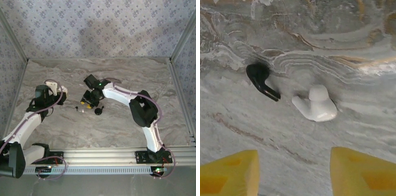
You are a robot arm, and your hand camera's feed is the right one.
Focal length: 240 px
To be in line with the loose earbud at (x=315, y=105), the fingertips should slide 1.3 cm right.
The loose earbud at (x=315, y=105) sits 14.1 cm from the camera.
